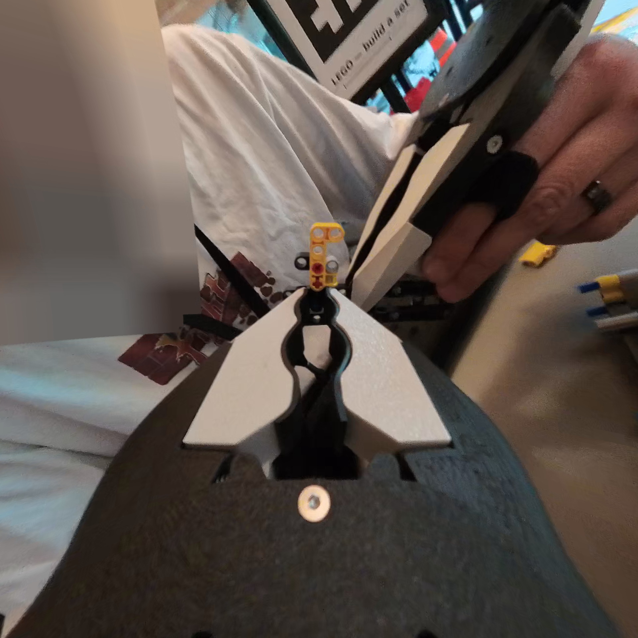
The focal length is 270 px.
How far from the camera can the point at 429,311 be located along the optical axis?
6.14 inches

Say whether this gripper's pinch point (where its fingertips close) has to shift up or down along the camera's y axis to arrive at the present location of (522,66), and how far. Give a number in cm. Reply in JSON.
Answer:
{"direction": "up", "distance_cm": 6.8}

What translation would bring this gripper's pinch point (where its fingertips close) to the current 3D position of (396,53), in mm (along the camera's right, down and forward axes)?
(137, -450, 316)

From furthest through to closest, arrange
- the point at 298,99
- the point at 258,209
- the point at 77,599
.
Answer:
1. the point at 298,99
2. the point at 258,209
3. the point at 77,599

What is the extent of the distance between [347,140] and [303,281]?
0.179 metres

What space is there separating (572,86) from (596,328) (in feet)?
0.428

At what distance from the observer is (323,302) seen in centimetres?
13.5

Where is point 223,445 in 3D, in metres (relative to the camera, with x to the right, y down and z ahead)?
(-0.023, 0.030, 0.064)

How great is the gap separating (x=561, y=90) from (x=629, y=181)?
0.168 ft

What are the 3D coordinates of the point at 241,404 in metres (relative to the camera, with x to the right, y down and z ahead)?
(-0.021, 0.023, 0.073)

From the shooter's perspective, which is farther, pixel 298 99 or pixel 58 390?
pixel 298 99

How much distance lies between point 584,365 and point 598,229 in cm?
7.6

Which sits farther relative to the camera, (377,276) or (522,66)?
(377,276)

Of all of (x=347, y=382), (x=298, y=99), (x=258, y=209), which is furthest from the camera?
(x=298, y=99)

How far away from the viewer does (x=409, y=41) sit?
0.462 meters

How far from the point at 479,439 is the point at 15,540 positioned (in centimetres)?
32.0

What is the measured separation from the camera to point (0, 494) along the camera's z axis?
7.60 inches

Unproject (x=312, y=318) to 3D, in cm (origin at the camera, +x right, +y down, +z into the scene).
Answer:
(-0.3, 0.0, 13.5)

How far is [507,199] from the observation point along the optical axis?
11.0cm

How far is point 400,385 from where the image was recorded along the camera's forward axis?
7.9 centimetres

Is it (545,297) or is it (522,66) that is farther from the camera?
(545,297)

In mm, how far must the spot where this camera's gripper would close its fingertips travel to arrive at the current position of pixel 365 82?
538

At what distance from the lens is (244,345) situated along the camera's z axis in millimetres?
94

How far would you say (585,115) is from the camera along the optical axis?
0.106 m

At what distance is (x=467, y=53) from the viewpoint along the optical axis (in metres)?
0.123

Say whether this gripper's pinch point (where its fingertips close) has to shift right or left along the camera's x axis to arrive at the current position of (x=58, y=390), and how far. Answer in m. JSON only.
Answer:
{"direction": "left", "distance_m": 0.209}

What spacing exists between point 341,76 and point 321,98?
24.8 cm
